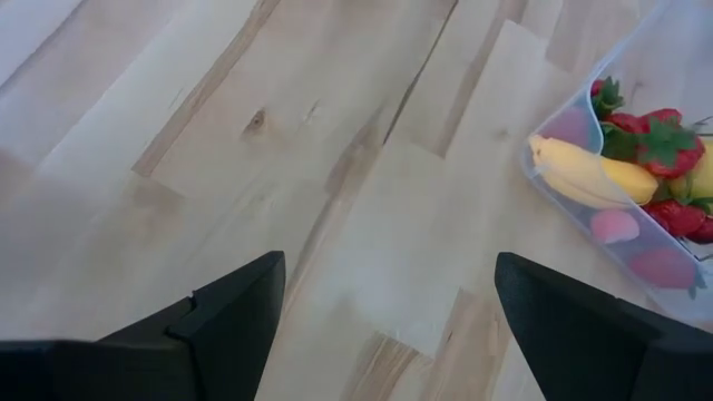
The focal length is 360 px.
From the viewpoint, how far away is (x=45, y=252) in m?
0.198

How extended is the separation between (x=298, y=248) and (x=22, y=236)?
151mm

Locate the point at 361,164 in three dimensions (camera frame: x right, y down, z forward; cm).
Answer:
(0.1, -2.8, 25.0)

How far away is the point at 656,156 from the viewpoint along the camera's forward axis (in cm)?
25.3

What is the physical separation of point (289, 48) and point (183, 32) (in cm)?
7.3

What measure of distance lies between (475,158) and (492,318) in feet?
0.373

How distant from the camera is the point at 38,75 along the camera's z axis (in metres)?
0.223

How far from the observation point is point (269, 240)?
8.80 inches

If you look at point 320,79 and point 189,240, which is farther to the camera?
point 320,79

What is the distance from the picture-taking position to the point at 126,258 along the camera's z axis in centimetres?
20.5

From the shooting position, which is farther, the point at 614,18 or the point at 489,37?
the point at 614,18

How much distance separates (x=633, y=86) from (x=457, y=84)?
0.574ft

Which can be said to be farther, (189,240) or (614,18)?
(614,18)

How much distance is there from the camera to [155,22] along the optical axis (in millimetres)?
249

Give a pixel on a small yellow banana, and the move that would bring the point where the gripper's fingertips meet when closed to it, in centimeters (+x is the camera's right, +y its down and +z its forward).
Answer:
[585,173], offset (14.2, -4.0, 13.1)

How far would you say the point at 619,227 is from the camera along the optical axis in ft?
0.785

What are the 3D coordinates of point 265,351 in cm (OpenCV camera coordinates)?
(-2.4, 3.7, 9.1)

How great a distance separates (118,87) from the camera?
0.231 metres
